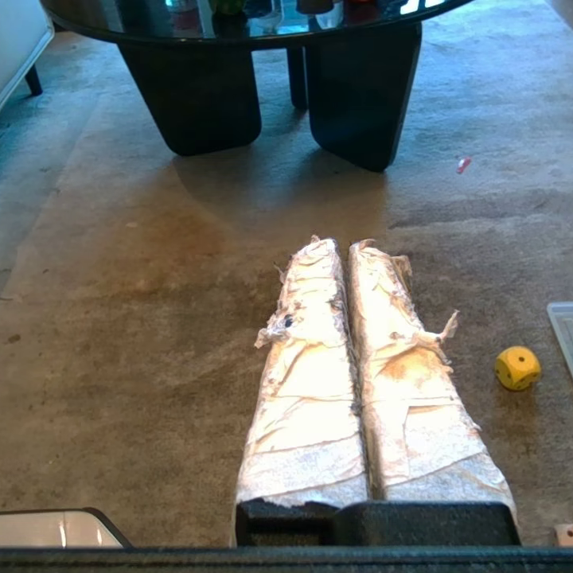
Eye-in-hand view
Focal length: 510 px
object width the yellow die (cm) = 7
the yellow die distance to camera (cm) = 77
